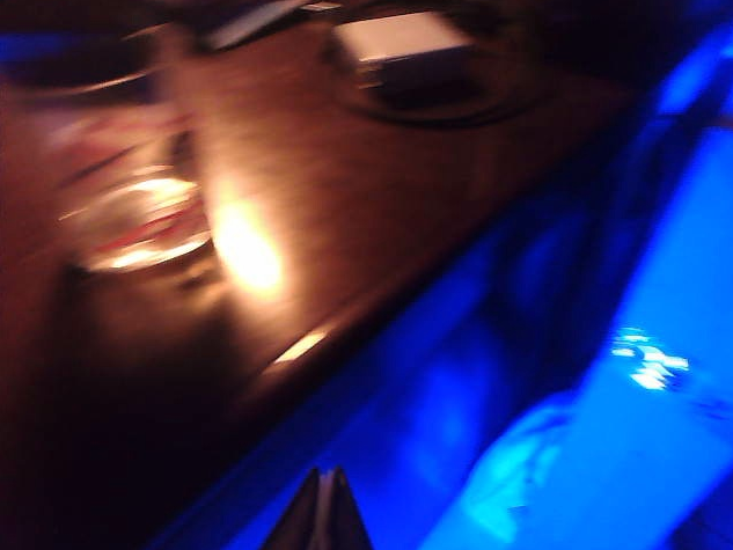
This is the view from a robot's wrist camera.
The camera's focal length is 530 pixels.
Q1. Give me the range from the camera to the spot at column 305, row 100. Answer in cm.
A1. 39.6 cm

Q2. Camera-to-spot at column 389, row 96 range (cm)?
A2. 39.6 cm

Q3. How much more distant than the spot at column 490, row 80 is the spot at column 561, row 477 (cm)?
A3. 12.4 cm

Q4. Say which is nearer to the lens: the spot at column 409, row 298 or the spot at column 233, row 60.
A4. the spot at column 409, row 298

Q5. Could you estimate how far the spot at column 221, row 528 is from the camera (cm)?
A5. 19.5 cm

